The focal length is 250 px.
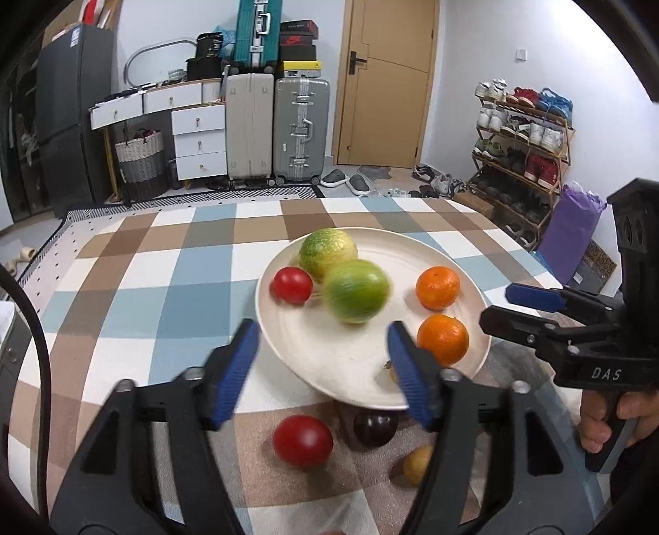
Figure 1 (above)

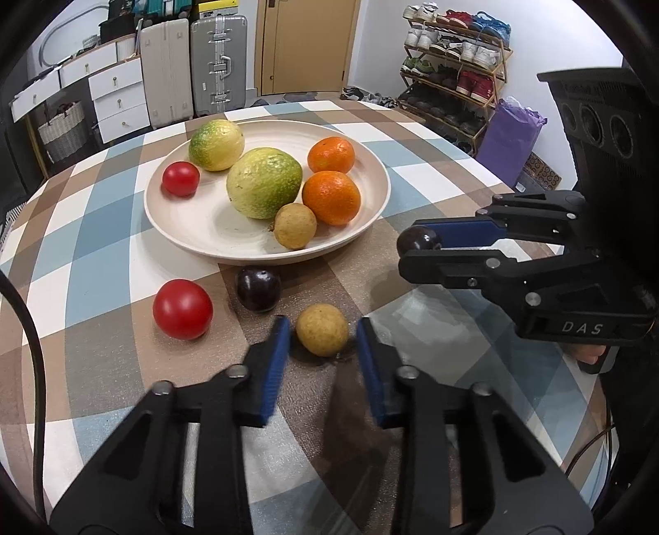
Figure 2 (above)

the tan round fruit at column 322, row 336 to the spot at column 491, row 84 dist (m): 1.541
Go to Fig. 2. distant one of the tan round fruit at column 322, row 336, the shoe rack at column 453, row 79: shoe rack
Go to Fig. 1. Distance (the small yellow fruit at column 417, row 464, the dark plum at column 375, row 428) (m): 0.033
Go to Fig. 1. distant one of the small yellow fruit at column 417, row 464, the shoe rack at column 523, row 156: shoe rack
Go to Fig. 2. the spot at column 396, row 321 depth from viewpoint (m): 0.142
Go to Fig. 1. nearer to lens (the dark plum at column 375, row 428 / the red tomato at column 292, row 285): dark plum
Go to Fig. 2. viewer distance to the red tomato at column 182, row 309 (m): 0.103
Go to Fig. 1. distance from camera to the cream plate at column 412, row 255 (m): 0.265
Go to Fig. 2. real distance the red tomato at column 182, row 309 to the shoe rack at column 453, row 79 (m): 1.688
